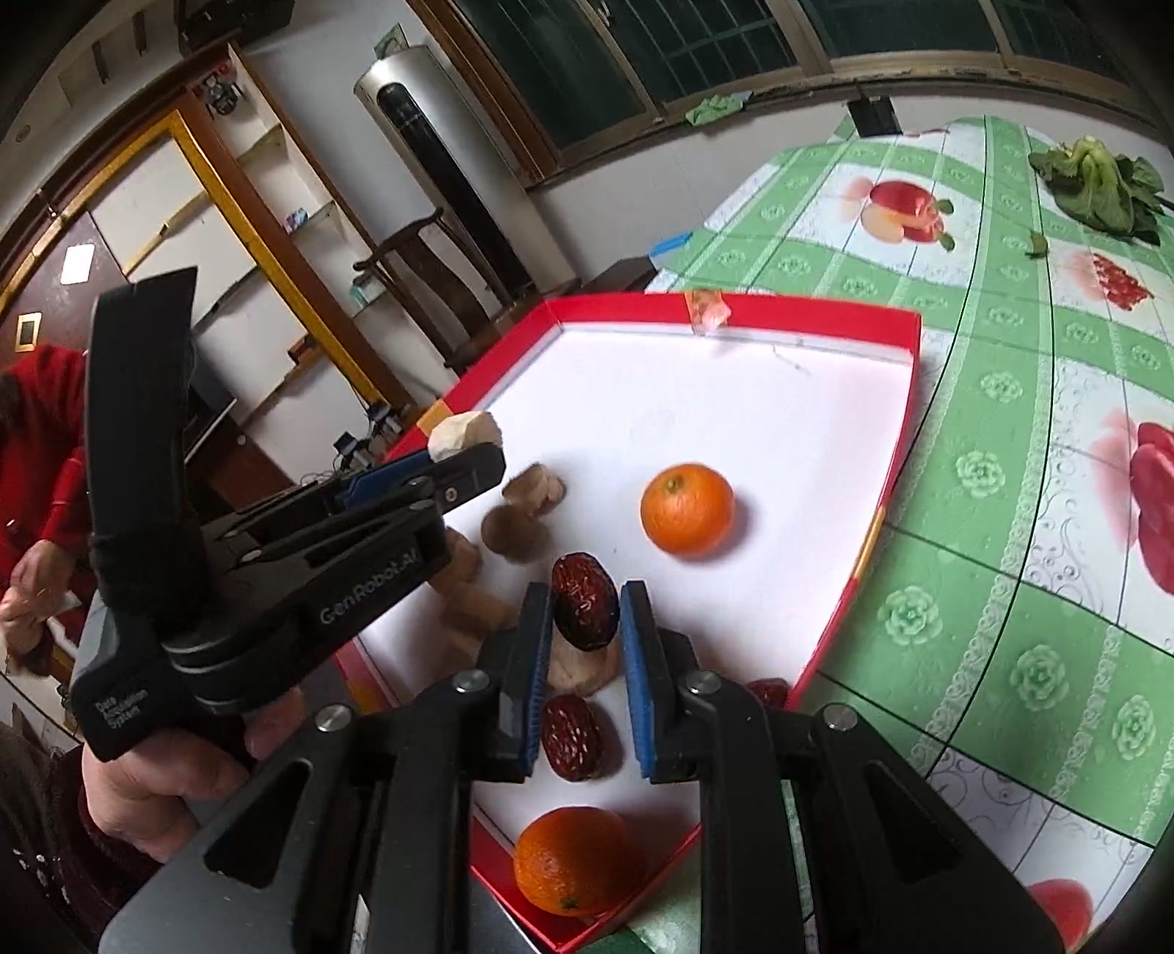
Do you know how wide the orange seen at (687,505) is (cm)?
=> That'd be about 3.2 centimetres.
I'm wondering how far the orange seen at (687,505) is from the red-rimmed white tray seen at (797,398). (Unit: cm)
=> About 8.8 centimetres.
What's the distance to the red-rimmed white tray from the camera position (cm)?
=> Depth: 18.4 centimetres.
